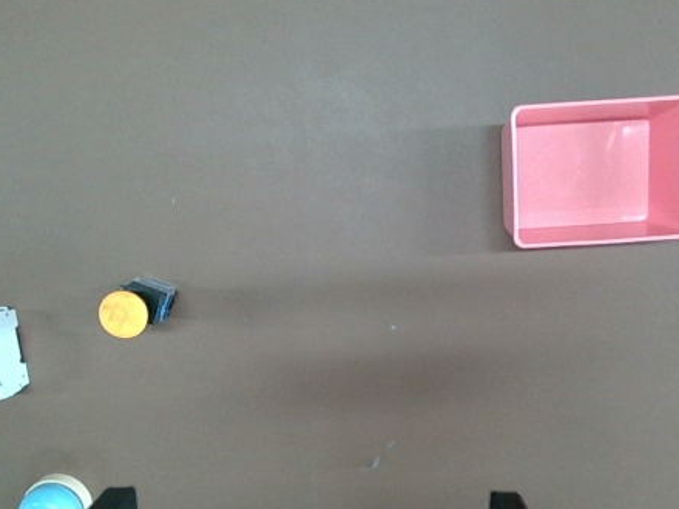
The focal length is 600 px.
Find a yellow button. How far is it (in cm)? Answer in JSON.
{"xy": [124, 313], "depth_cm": 47.8}
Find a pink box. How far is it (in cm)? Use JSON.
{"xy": [599, 171], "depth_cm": 52.5}
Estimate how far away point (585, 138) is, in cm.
52.0
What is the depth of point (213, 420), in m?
0.575
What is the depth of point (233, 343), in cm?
56.1
